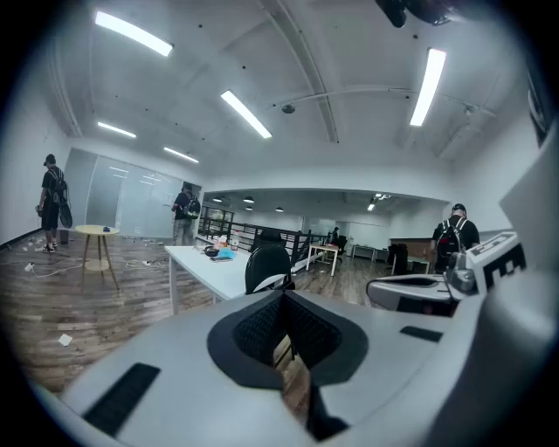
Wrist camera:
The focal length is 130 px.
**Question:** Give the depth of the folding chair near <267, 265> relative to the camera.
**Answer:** 0.73 meters

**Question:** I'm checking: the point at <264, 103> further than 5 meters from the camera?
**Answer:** No

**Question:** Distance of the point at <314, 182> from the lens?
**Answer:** 3.24 meters

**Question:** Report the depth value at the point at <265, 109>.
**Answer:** 2.50 meters

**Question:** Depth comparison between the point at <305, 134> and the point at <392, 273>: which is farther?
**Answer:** The point at <392, 273>

